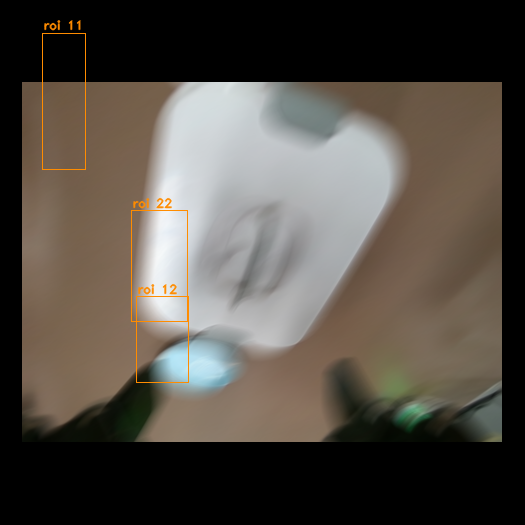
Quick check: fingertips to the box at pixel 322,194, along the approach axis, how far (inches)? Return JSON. {"value_in": 5.8}
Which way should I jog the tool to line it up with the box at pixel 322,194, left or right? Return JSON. {"value": "right"}
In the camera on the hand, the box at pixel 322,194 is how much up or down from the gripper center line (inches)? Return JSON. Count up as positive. {"up_in": 4.5}
